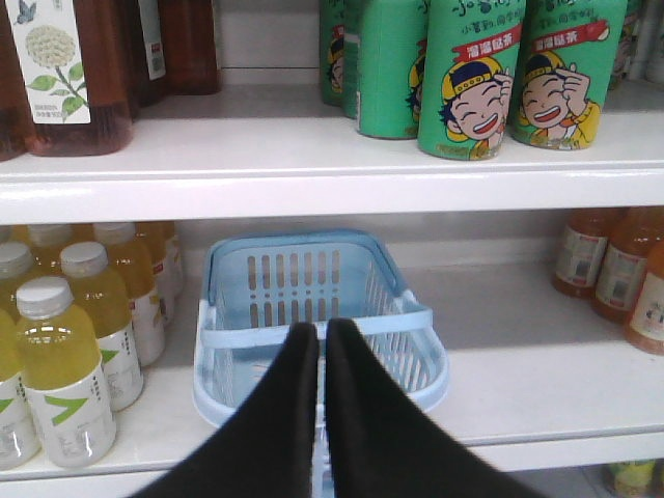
Identify whichever of the green cans at pixel (472,78) and the light blue slotted plastic basket at pixel (292,278) lies farther from the camera. Answer in a sentence.
=> The light blue slotted plastic basket lies farther out.
What distance is the brown tea bottle at pixel (67,73) from the camera at? Tell me briefly.
=> 36.3 cm or so.
Of the two, the surface at (184,470) and the surface at (614,434), which is closest to the camera? Tell me briefly.
=> Looks like the surface at (184,470).
Say which is more distant from the camera: the surface at (72,232) or the surface at (77,83). Tell me briefly.
=> The surface at (72,232), I'd say.
Which has the lower depth value, the surface at (390,329) or the surface at (658,357)? Answer in a sentence.
=> The surface at (390,329) is closer.
How far is the surface at (526,111) from where the picture was taken? Tell me briefly.
=> Close to 42.2 cm.
